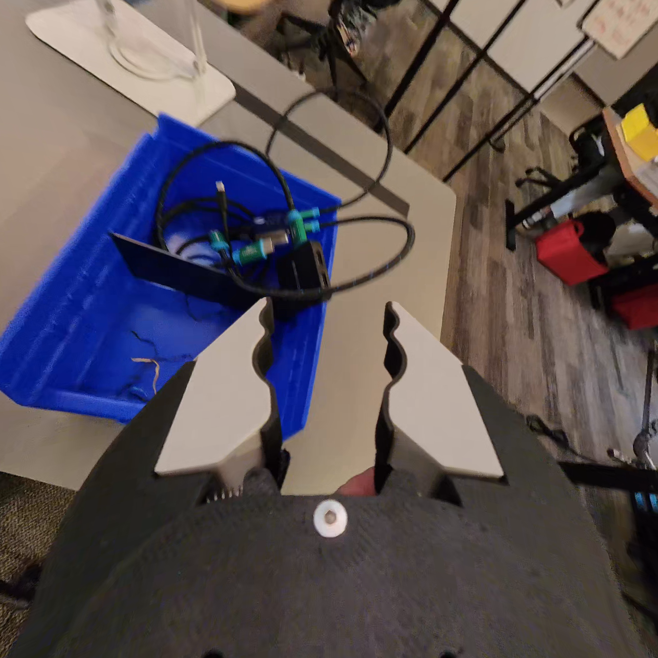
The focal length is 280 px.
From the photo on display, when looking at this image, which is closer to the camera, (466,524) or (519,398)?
(466,524)

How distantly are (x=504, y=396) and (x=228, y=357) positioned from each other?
1.784 metres

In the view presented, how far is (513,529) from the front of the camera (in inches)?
2.04

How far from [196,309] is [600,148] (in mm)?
2976

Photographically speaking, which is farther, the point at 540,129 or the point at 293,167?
the point at 540,129

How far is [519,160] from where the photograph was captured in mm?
2783

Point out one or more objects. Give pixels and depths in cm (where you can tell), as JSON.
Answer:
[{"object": "switch", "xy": [302, 270], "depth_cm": 26.5}, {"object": "cables", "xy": [228, 228]}, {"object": "table", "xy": [53, 149], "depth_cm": 32.6}, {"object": "bin", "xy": [89, 320], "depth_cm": 25.2}]

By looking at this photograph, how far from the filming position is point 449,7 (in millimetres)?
1345

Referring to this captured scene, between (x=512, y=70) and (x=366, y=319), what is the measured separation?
4.738 m

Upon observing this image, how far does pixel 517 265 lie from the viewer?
81.08 inches

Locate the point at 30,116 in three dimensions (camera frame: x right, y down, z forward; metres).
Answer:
(-0.355, -0.253, 0.328)

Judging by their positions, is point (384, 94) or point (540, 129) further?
point (540, 129)

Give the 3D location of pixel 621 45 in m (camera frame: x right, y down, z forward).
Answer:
(1.080, -1.050, 1.021)

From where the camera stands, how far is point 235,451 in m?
0.065

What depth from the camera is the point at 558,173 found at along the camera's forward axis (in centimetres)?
312.9

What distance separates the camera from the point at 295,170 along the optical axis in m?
0.479

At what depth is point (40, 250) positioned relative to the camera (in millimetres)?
287

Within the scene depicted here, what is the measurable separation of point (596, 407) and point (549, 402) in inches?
20.76
